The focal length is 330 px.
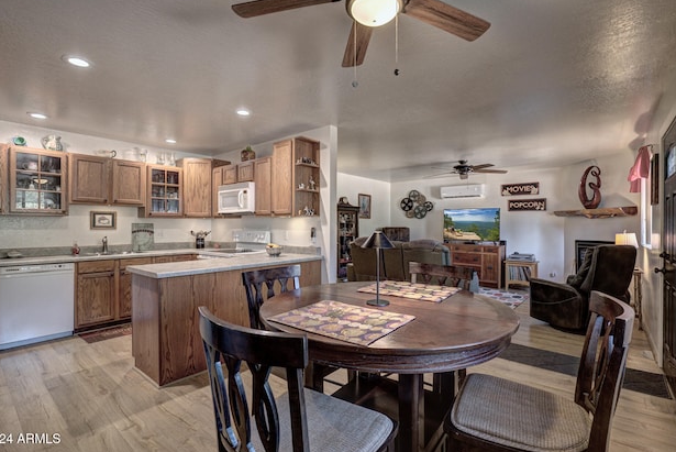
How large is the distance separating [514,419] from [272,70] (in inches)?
98.7

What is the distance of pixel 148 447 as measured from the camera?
6.12ft

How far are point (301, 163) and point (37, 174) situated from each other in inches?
118

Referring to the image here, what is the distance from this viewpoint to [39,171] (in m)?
3.68

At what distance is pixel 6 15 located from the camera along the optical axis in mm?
1770

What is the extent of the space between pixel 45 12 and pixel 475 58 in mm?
2586

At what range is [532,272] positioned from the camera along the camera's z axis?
6298 mm

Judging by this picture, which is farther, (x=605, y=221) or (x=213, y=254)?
(x=605, y=221)

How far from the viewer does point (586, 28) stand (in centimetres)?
192

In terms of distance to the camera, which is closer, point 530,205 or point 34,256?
point 34,256

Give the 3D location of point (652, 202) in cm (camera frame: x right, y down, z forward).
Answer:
(316, -23, 335)

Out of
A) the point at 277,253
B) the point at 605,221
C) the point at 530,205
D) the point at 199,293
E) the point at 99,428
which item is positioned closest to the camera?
the point at 99,428

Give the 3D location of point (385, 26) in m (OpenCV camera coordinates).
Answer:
(0.27, -1.16, 1.91)

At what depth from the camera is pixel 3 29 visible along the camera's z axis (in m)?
1.88

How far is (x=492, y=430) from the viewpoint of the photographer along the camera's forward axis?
3.86 ft

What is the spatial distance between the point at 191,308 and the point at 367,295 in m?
1.60

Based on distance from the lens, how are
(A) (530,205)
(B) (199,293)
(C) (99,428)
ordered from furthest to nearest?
(A) (530,205) → (B) (199,293) → (C) (99,428)

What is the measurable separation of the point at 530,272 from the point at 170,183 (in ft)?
21.4

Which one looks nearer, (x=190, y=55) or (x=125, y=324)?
(x=190, y=55)

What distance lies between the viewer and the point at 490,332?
1.29 m

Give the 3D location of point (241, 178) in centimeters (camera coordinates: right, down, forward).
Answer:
(-131, -64, 442)

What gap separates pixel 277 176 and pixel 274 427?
128 inches

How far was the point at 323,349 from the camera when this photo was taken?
1.21 m
